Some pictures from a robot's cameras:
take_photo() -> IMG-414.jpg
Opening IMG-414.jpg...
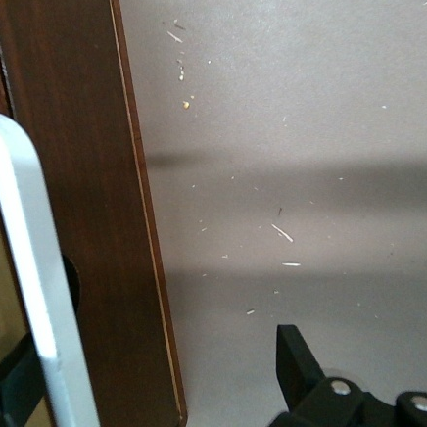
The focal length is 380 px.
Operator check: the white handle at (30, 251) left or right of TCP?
left
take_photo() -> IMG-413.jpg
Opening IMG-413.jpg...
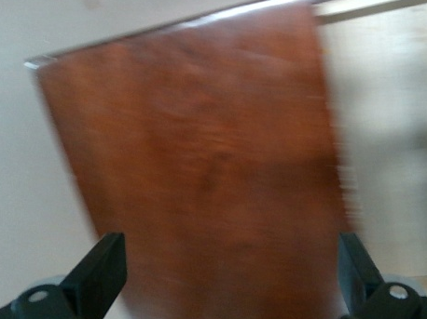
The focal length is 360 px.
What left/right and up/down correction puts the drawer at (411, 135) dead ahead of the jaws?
right 16.6 cm, then up 2.0 cm
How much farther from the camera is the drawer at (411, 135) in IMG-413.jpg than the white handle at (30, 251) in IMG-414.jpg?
24.7 cm
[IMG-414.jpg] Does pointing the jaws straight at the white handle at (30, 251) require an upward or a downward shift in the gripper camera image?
up
